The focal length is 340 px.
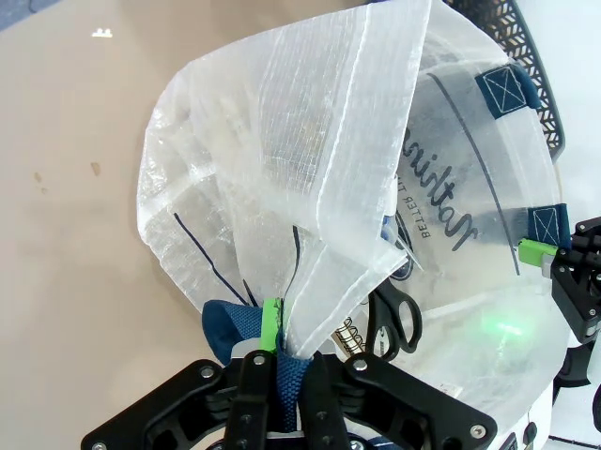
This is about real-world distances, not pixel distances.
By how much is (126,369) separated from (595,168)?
1.447 metres

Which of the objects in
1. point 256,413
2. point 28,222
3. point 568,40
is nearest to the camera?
point 256,413

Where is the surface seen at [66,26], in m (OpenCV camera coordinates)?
(-0.241, -0.216, 0.225)

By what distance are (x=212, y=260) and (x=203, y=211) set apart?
0.151 ft

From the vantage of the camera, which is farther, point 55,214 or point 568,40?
point 568,40

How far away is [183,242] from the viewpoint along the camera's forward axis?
0.296m

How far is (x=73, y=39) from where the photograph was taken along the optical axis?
0.232 meters

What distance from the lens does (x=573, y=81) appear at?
81.4cm

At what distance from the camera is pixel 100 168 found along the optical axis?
10.32 inches

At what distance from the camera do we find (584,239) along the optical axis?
0.582 feet

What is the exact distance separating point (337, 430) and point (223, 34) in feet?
1.187

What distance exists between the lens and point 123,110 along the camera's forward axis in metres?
0.267

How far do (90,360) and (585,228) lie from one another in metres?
0.428

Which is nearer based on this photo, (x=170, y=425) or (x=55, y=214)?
(x=170, y=425)

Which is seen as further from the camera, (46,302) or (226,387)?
(46,302)

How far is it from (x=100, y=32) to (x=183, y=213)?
0.209 m

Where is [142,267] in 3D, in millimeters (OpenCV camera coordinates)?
(-151, 23, 285)

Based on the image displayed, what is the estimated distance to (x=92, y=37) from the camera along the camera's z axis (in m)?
0.241

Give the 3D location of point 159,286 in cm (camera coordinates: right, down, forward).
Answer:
(-13.7, 4.1, 29.3)

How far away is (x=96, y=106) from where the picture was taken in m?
0.254

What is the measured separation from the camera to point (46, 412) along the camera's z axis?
0.770 ft

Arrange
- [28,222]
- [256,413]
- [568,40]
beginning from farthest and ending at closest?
[568,40]
[28,222]
[256,413]

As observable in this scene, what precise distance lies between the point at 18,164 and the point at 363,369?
32.5 centimetres
